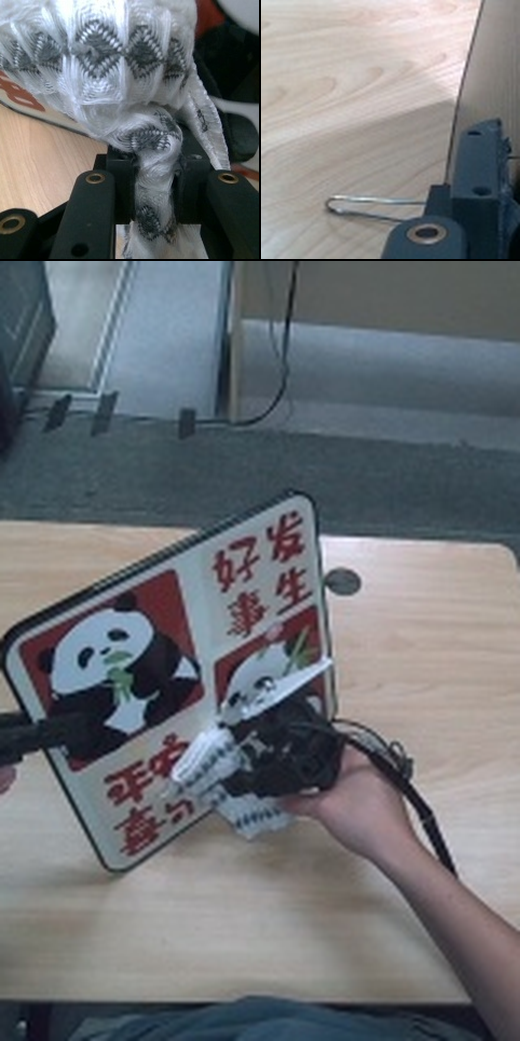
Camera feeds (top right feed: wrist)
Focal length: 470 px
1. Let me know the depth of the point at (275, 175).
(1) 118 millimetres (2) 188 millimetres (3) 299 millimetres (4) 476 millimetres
3
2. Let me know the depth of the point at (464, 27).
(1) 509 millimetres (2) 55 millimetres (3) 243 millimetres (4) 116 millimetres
1
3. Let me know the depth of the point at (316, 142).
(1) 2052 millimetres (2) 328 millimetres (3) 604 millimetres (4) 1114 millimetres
2
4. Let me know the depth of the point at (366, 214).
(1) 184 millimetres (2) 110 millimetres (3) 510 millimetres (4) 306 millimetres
4
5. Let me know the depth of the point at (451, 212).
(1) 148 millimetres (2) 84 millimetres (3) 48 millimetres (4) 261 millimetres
2
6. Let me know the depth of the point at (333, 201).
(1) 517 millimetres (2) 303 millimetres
2
